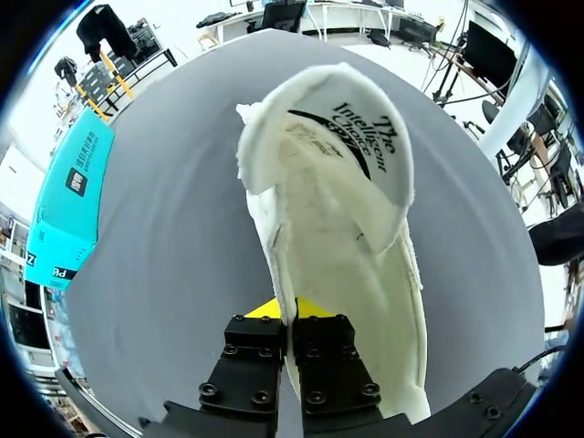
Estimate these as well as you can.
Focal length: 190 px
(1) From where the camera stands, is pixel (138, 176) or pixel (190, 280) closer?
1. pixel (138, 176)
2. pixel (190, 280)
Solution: 2
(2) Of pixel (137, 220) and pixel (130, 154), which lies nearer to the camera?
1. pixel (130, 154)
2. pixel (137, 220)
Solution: 2
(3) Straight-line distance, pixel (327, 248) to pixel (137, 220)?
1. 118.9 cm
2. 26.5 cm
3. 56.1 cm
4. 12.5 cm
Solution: 2
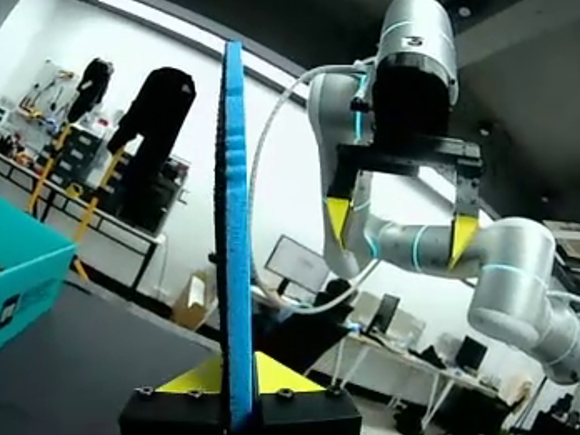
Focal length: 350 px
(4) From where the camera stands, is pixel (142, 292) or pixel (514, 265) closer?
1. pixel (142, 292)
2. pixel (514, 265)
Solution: 2
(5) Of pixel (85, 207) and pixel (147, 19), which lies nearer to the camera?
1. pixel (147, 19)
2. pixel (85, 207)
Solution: 2
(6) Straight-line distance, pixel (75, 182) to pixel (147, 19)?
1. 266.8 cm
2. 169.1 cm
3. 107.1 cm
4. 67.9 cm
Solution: 2
